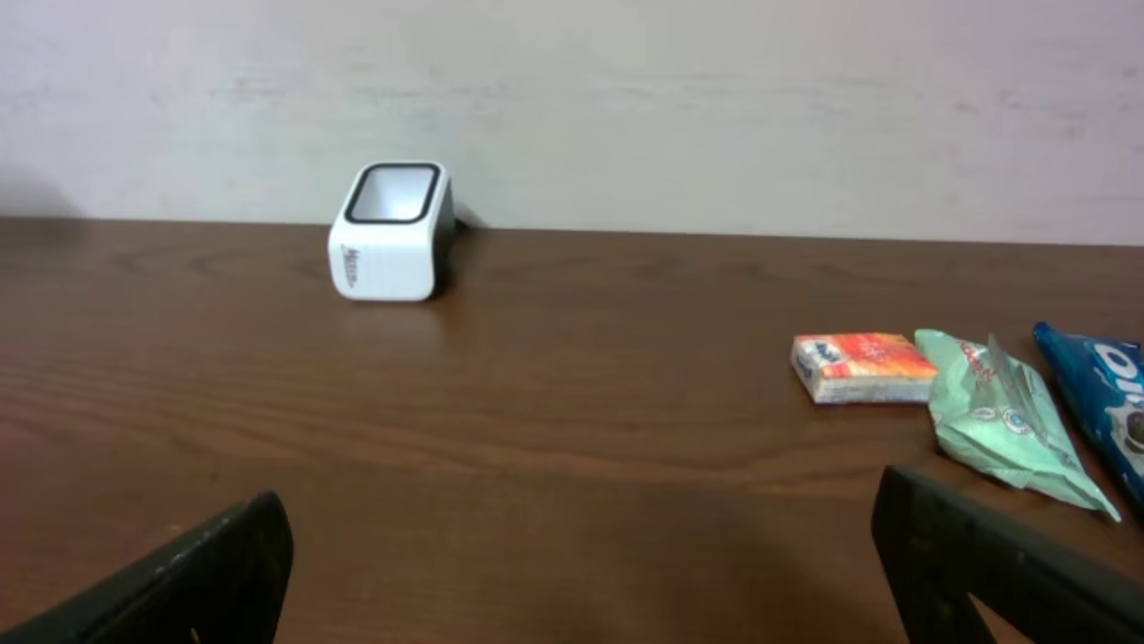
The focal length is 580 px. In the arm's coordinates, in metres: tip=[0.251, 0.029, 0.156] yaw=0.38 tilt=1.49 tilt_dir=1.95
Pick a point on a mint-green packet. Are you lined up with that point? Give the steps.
Mint-green packet: pixel (1010, 448)
Spot straight below the gripper: below the picture
Error right in the picture ≈ 0.231 m
Error up in the picture ≈ 0.167 m
Picture right, in the arm's axes = (cos(yaw), sin(yaw)) = (cos(0.38), sin(0.38)) = (0.929, 0.371)
Picture up, in the arm's axes = (-sin(yaw), cos(yaw)) = (-0.371, 0.929)
Move = error right * picture right + error up * picture up = 0.231 * (0.929, 0.371) + 0.167 * (-0.371, 0.929) = (0.153, 0.241) m
Target = tip + move = (0.251, 0.029) + (0.153, 0.241) = (0.404, 0.270) m
Distance to move = sqrt(0.153^2 + 0.241^2) = 0.285 m
Lined up (within 0.02 m)? 0.285 >= 0.02, so no
